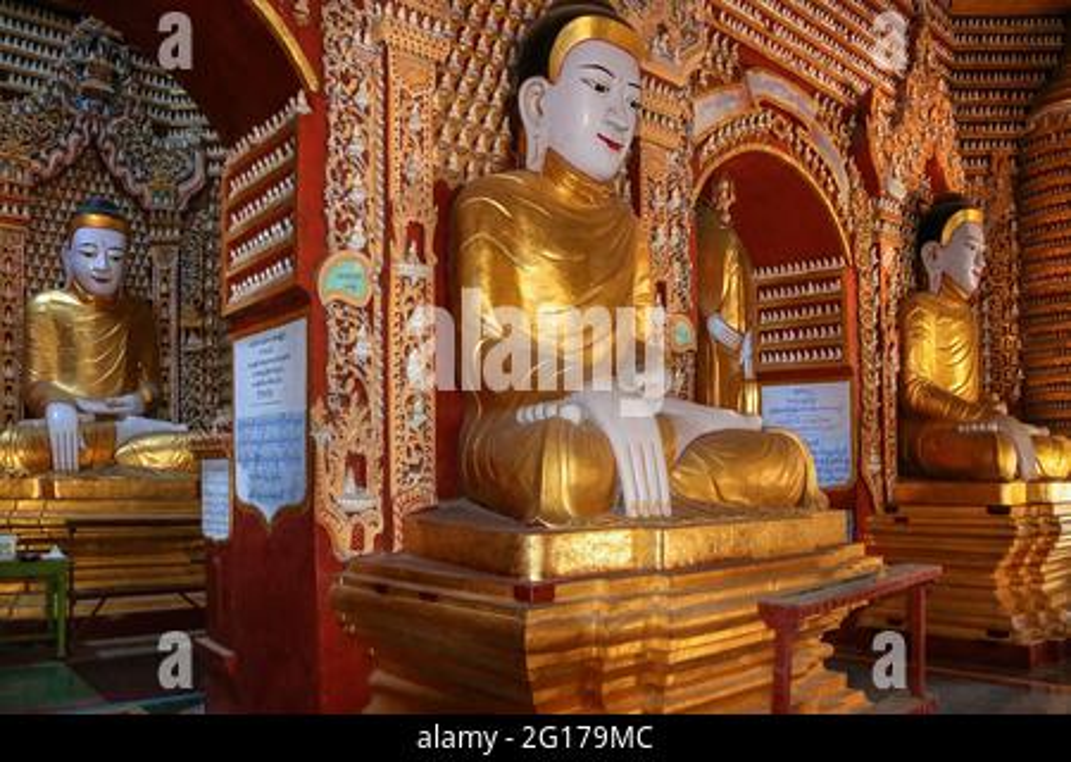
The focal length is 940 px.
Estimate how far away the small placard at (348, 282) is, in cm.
340.2
